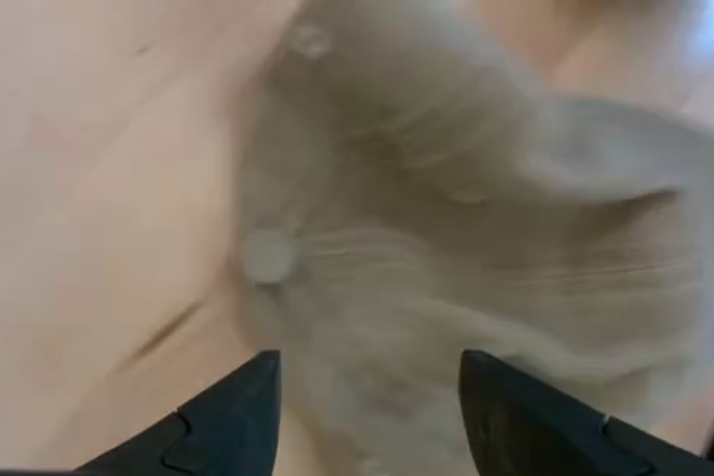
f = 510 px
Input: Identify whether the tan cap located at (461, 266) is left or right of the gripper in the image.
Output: Easy: right.
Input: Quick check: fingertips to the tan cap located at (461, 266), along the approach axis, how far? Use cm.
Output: 6.9 cm along the approach axis.
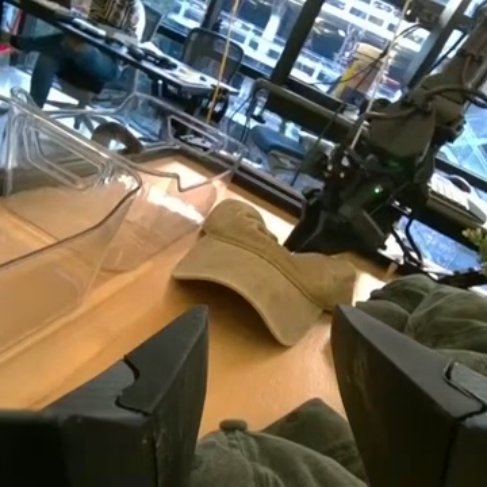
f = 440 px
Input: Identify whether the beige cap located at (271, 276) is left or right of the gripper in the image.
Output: Easy: right.
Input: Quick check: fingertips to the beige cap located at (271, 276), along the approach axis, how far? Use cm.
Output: 28.9 cm along the approach axis.
